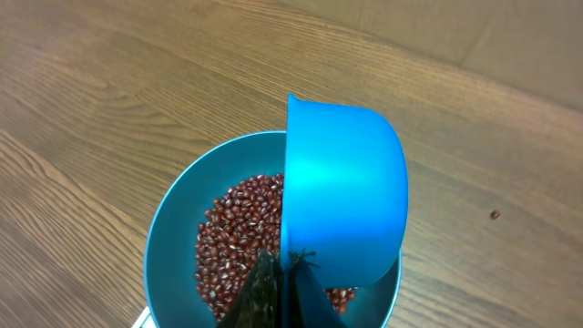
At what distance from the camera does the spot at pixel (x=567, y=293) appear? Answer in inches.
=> It's roughly 10 in from the lens.
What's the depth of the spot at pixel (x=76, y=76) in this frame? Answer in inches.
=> Looks like 16 in.
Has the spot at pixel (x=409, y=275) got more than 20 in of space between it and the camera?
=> No.
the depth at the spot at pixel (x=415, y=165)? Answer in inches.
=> Its depth is about 13 in.
